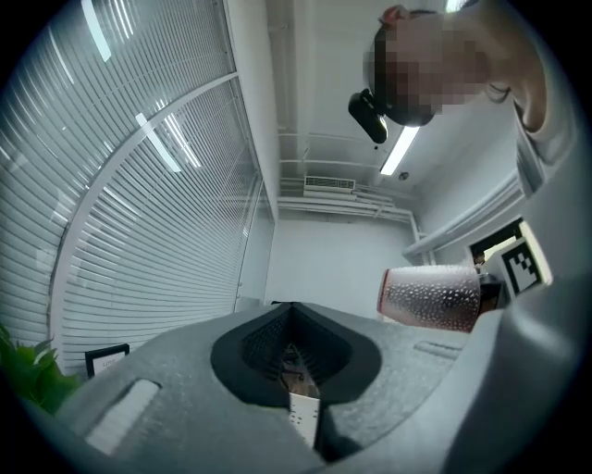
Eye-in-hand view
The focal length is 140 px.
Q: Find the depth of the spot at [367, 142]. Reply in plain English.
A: The image puts the spot at [367, 142] at a depth of 1.93 m.
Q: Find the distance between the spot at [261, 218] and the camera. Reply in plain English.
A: The depth at the spot at [261, 218] is 1.70 m.
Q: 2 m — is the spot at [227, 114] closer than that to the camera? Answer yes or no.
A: yes
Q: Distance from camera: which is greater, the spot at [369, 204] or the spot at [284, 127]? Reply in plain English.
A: Between the spot at [284, 127] and the spot at [369, 204], the one that lies farther from the camera is the spot at [369, 204].
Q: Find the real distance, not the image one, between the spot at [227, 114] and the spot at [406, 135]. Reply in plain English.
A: Going straight from the spot at [227, 114] to the spot at [406, 135] covers 1.90 m.
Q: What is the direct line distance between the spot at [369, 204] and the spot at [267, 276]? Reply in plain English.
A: Taking depth into account, the spot at [369, 204] and the spot at [267, 276] are 2.34 m apart.
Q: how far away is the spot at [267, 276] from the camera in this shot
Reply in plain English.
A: The estimated depth of the spot at [267, 276] from the camera is 2.41 m.
